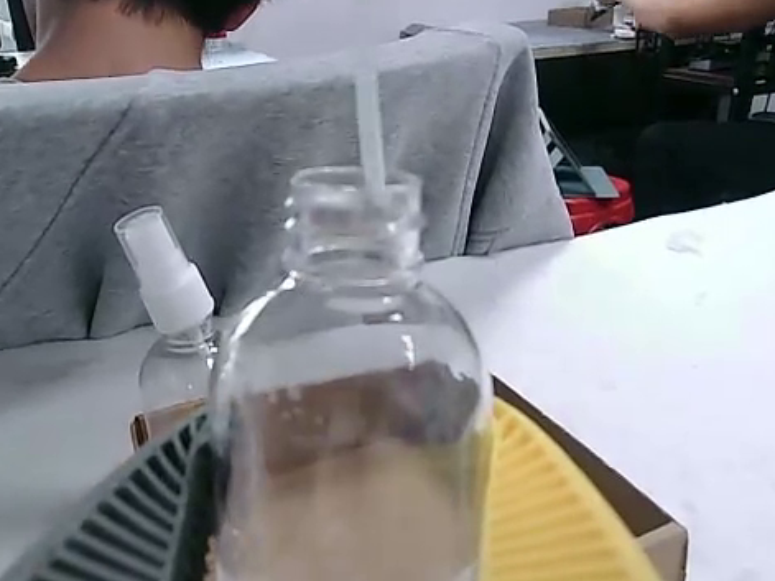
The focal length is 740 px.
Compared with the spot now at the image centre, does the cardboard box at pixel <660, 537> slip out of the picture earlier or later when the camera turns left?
earlier
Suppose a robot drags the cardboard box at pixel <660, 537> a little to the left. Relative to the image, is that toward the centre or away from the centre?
toward the centre
